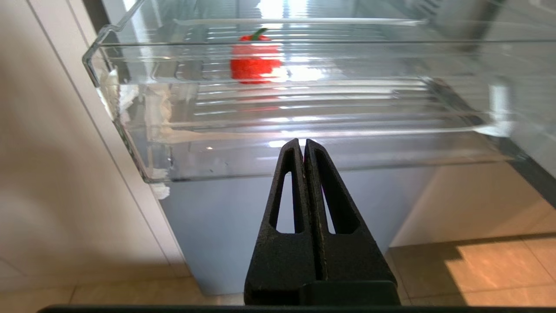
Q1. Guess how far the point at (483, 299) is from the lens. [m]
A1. 0.995 m.

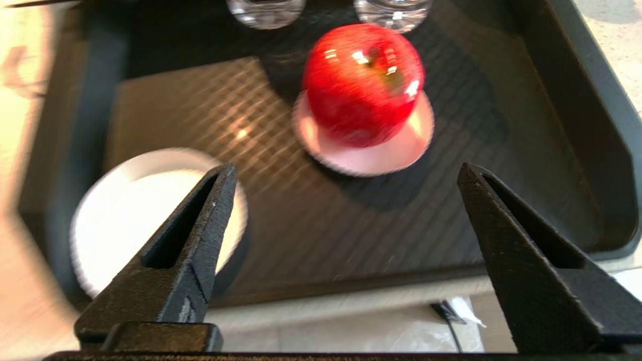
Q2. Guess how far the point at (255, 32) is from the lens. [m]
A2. 0.292 m.

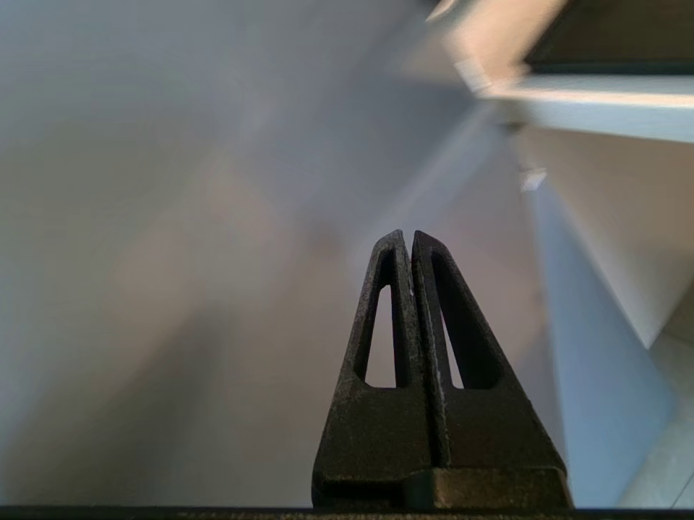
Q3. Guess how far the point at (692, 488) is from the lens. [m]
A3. 0.852 m.

